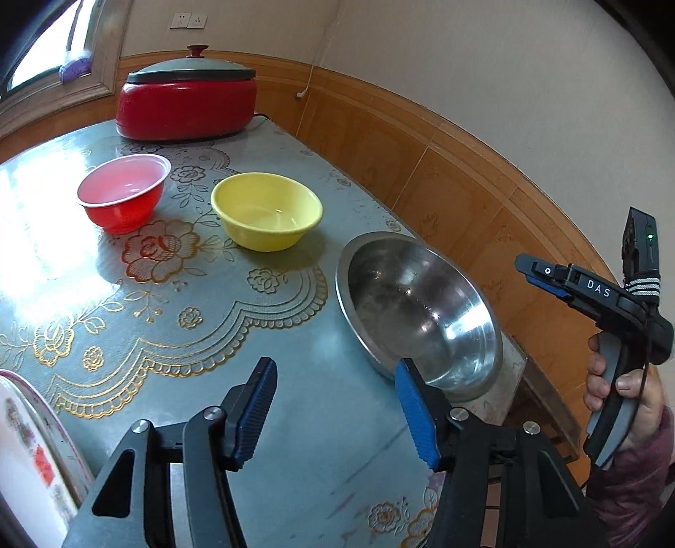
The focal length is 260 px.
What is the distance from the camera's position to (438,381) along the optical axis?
0.224m

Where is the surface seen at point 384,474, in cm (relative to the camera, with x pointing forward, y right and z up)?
(15.8, 3.7, -13.6)

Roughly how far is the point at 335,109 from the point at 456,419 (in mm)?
1531

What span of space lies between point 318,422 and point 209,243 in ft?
0.651

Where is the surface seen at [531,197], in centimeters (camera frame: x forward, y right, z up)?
(69.0, 70.9, 35.0)

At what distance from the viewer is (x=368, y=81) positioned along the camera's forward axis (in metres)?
0.964

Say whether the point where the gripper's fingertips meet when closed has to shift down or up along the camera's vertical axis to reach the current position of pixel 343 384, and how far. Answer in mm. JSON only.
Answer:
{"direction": "down", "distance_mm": 37}

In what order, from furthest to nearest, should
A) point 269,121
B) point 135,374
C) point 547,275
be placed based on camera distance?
point 269,121, point 547,275, point 135,374

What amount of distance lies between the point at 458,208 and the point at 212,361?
3.460ft

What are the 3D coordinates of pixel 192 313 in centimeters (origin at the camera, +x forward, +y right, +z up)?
(18.8, -11.6, -1.6)

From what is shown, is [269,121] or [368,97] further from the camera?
[368,97]

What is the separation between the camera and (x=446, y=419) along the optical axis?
7.2 cm

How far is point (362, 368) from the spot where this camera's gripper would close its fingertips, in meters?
0.090

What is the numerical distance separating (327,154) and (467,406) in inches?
57.61

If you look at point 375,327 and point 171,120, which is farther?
point 171,120

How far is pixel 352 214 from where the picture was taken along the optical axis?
36.7 cm

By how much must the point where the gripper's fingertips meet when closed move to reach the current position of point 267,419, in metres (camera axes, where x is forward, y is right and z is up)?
(0.030, -0.047, -0.052)

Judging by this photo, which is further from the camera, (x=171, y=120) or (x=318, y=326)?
(x=171, y=120)

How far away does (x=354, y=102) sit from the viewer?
3.532 feet

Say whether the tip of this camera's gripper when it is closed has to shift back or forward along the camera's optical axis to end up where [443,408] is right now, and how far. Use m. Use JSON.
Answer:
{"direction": "back", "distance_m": 0.052}

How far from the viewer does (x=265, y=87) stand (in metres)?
1.072

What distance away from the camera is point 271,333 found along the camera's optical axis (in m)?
0.205

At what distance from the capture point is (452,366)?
0.244 meters

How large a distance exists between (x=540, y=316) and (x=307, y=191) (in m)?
1.020

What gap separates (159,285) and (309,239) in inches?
6.79

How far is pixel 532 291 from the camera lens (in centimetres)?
80.3

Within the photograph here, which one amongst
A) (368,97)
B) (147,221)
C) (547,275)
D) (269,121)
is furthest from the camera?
(368,97)
